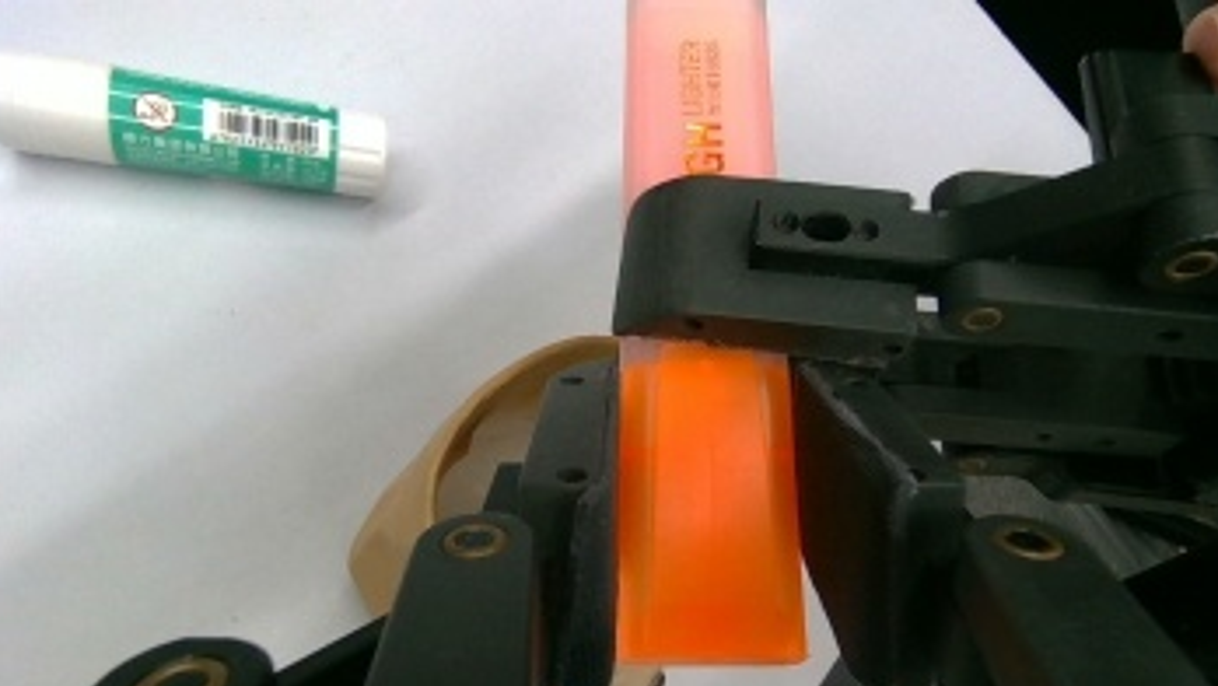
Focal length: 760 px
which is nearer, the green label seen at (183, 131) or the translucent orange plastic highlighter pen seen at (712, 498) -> The translucent orange plastic highlighter pen.
